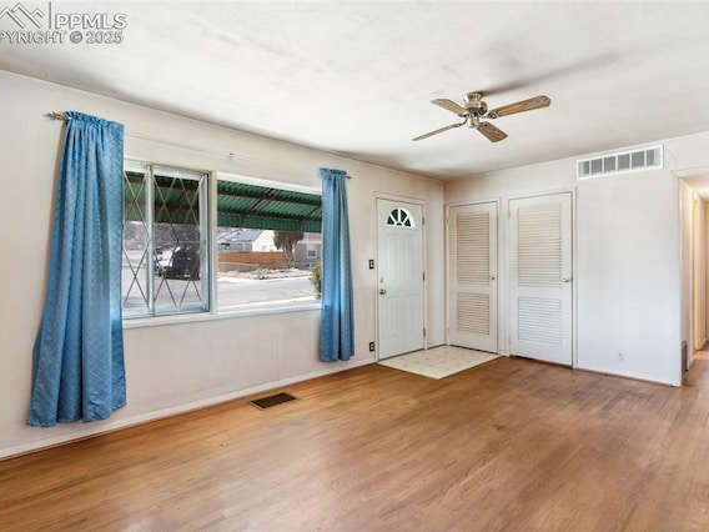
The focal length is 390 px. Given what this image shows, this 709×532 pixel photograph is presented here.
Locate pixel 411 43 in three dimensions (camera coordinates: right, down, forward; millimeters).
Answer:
(340, -1323, 2291)

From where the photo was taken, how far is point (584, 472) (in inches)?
95.0

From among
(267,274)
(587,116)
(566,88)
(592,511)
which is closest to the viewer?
(592,511)

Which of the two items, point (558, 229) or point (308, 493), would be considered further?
point (558, 229)

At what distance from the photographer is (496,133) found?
9.99 ft

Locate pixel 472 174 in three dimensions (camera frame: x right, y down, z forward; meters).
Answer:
(1.75, -1.35, 5.66)

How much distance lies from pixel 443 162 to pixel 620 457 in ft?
11.9

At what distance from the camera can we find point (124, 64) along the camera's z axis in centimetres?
261

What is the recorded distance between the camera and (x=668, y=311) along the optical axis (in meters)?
3.99

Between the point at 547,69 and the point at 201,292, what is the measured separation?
134 inches

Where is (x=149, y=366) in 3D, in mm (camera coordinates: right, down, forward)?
(-1727, 848, 3345)

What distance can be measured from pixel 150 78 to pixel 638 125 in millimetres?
4207

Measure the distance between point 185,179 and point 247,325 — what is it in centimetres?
152

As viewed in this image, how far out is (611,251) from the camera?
173 inches

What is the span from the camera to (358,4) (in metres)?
1.96

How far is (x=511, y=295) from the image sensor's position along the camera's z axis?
5.34 meters

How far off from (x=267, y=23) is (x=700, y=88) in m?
3.15

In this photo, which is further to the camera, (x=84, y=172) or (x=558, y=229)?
(x=558, y=229)

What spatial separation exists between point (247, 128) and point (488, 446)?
137 inches

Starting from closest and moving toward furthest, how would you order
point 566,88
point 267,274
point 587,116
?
point 566,88 < point 587,116 < point 267,274

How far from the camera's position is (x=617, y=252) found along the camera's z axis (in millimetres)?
4355

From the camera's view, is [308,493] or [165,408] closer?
[308,493]

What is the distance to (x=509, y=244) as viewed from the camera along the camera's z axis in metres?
5.33
